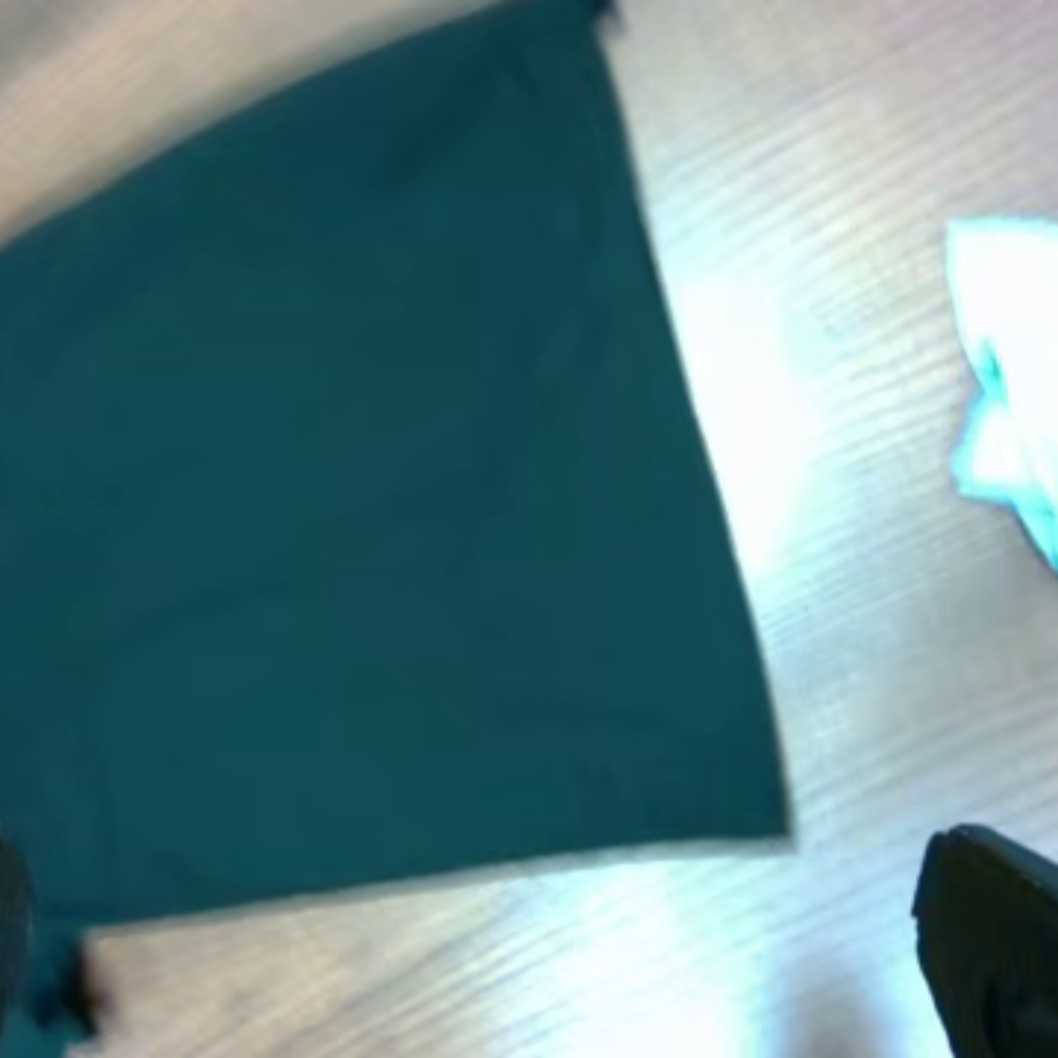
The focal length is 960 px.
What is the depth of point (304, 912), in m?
0.485
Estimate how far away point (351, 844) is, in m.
0.478
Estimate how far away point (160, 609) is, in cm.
51.4
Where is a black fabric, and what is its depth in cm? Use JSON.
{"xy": [221, 518], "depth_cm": 50.2}
